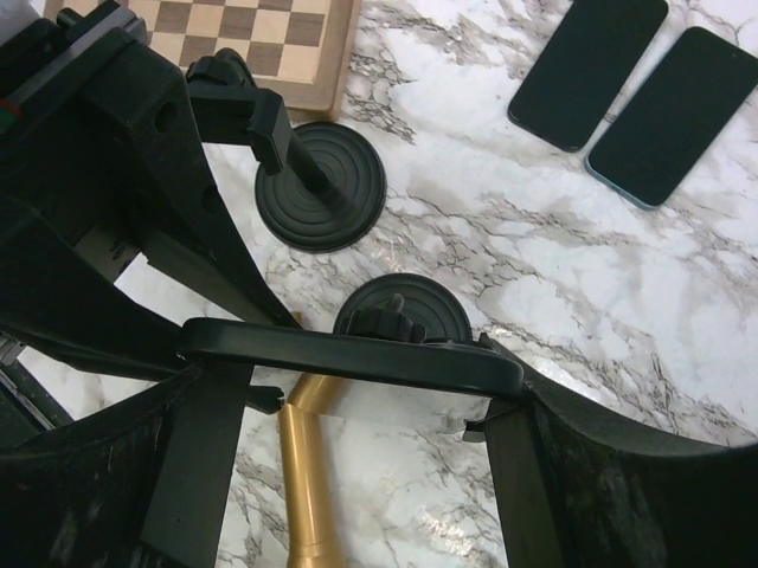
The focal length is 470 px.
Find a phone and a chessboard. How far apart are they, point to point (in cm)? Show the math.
Phone: pixel (699, 85), depth ~ 36.7 cm
Chessboard: pixel (296, 42), depth ~ 39.2 cm
Difference across the image ~ 32.9 cm
Depth difference = 39.2 - 36.7 = 2.5 cm
Straight-line distance = sqrt(difference across the image**2 + depth difference**2) = sqrt(32.9**2 + 2.5**2) = 33.0 cm
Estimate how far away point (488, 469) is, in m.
0.361
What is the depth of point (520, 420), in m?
0.100
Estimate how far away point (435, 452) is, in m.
0.367
